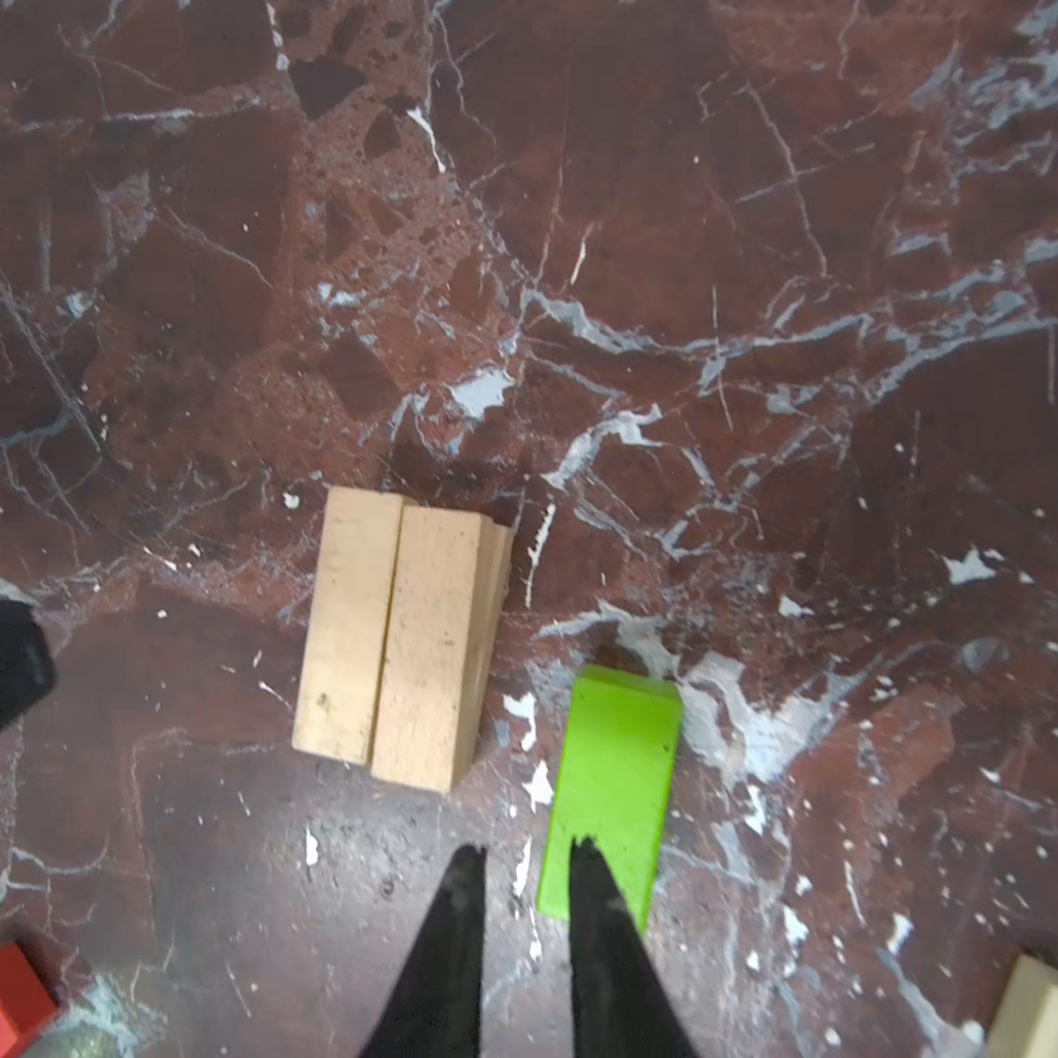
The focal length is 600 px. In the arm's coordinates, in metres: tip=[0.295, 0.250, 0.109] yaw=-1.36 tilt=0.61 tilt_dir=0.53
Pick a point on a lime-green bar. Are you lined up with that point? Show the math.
Lime-green bar: pixel (610, 787)
Where the gripper would land if lowered vertically: (568, 757)
Offset right in the picture ≈ 0.011 m
Offset up in the picture ≈ -0.007 m
Picture right, in the arm's axes = (cos(yaw), sin(yaw)) = (cos(-1.36), sin(-1.36)) = (0.209, -0.978)
Picture up, in the arm's axes = (-sin(yaw), cos(yaw)) = (0.978, 0.209)
Move = offset right * picture right + offset up * picture up = 0.011 * (0.209, -0.978) + (-0.007) * (0.978, 0.209) = (-0.005, -0.012) m
Goal = tip + move = (0.295, 0.250) + (-0.005, -0.012) = (0.290, 0.238) m
Length of the move = sqrt((-0.005)^2 + (-0.012)^2) = 0.013 m
Lined up (within 0.02 m)? 0.013 < 0.02, so yes
